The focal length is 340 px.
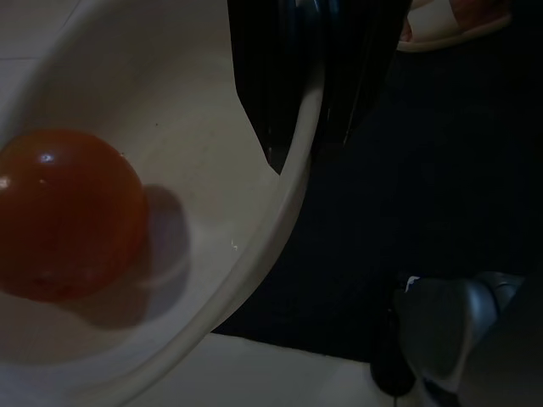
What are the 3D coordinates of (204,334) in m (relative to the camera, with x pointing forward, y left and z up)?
(0.062, 0.012, -0.024)

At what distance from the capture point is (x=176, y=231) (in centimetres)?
12.9

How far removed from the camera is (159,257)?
0.126 m

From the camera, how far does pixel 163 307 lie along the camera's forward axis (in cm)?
11.6

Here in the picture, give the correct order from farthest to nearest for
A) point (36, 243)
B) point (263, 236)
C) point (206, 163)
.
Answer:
point (206, 163)
point (36, 243)
point (263, 236)

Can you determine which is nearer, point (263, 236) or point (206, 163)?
point (263, 236)

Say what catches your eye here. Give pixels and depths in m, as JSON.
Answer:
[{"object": "red tomato", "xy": [63, 212], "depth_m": 0.112}, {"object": "cream bowl", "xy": [170, 93], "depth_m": 0.149}]

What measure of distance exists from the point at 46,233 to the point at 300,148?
8.0 centimetres

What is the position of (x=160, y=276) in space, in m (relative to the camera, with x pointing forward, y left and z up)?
(0.123, 0.040, -0.028)

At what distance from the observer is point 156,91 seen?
15.2 centimetres

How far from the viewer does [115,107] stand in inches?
6.12

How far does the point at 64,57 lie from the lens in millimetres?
147

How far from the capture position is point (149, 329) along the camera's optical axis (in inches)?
4.45

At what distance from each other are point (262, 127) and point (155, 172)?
8.6 cm

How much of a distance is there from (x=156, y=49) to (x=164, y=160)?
1.85 inches

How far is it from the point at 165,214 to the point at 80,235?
0.034 meters

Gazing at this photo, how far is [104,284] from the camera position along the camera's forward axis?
118 mm

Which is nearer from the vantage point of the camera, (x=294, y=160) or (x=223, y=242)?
(x=294, y=160)
